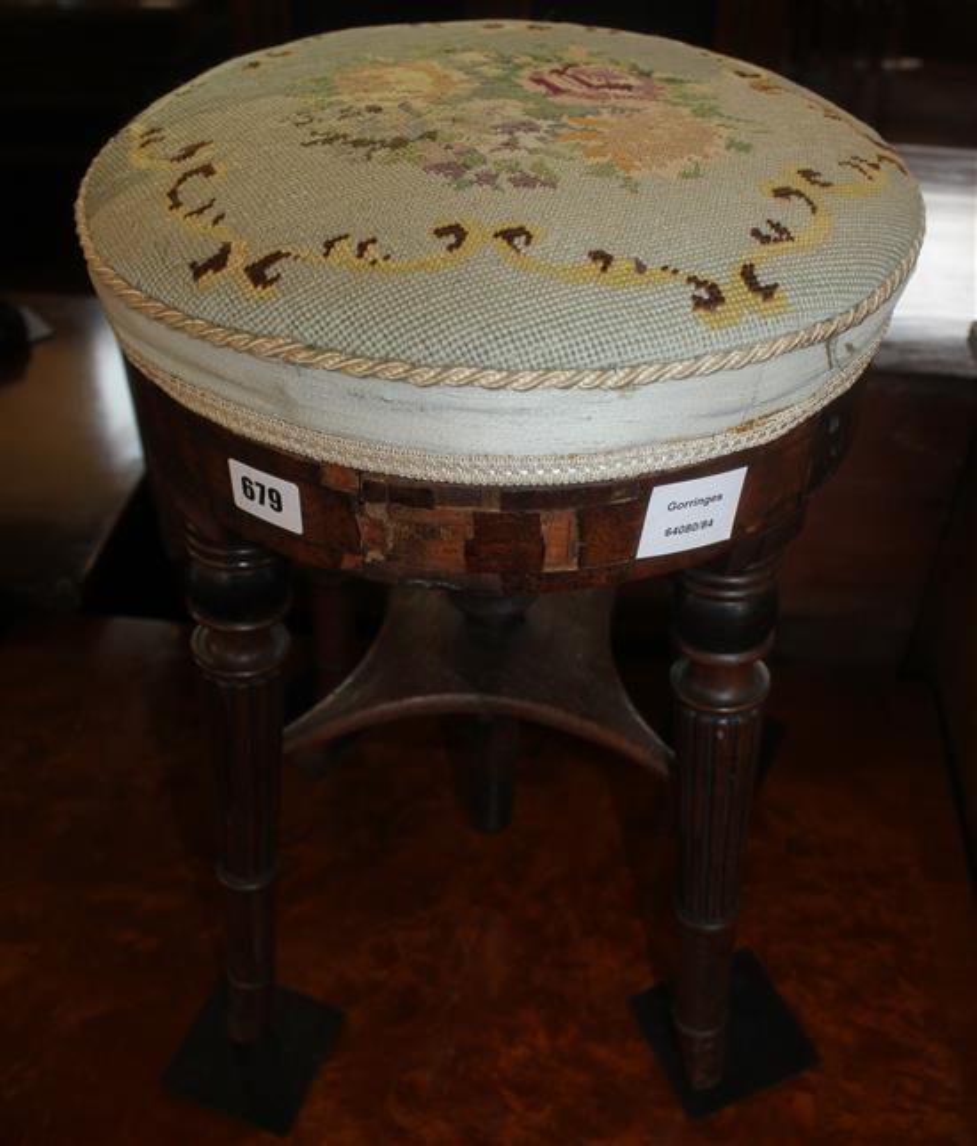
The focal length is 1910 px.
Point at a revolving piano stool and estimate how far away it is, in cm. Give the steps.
Position in the image: (496, 430)
Endpoints: (283, 1123), (505, 22)
Size in the image = √((505 − 283)² + (1123 − 22)²) = 1123 px
Actual size ≈ 48.9 cm
Depth = focal length × actual size ÷ size in the image = 1910 × 48.9 ÷ 1123 = 83.2 cm
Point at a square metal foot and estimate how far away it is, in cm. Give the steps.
Position in the image: (748, 1040)
Endpoints: (649, 1042), (805, 1036)
Size in the image = √((805 − 649)² + (1042 − 1036)²) = 156 px
Actual size ≈ 9.3 cm
Depth = focal length × actual size ÷ size in the image = 1910 × 9.3 ÷ 156 = 113.9 cm
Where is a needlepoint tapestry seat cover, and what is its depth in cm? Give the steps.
Position in the image: (498, 249)
Endpoints: (86, 242), (910, 256)
Size in the image = √((910 − 86)² + (256 − 242)²) = 824 px
Actual size ≈ 34.5 cm
Depth = focal length × actual size ÷ size in the image = 1910 × 34.5 ÷ 824 = 80.0 cm
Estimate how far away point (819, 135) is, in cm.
88.9
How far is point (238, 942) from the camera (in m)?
1.064
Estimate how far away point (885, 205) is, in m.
0.848
